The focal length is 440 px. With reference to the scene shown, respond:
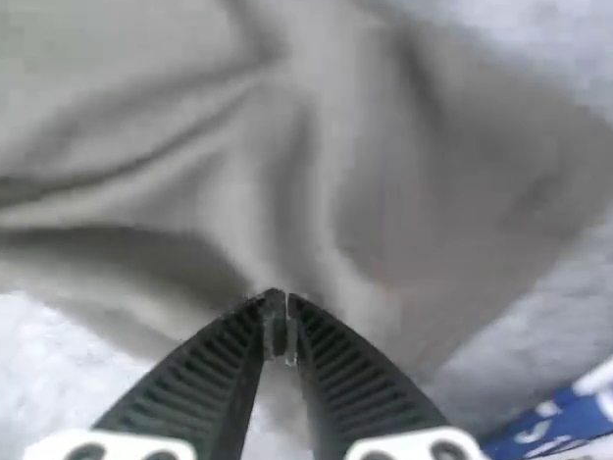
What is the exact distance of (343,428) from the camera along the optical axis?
8.2 cm

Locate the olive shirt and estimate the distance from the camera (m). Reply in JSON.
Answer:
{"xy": [287, 143], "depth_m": 0.136}

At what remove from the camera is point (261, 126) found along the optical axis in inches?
5.27

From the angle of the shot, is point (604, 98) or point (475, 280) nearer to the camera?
point (604, 98)

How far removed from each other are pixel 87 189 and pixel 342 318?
0.101 m

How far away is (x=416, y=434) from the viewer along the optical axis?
3.03 inches

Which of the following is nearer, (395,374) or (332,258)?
(395,374)

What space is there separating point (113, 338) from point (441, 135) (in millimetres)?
151

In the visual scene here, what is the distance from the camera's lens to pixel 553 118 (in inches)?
4.92

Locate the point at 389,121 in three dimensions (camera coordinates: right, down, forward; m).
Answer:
(0.025, -0.032, 0.130)

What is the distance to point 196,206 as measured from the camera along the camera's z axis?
150 millimetres

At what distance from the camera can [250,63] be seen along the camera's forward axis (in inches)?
4.92

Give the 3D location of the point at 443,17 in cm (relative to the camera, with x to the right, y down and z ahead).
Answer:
(3.6, -5.5, 11.4)

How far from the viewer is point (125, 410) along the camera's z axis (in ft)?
0.271

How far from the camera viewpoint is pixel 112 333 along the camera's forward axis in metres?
0.185

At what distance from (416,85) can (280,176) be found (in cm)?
4.9

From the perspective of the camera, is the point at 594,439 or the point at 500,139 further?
the point at 594,439

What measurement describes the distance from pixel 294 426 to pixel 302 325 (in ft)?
0.358
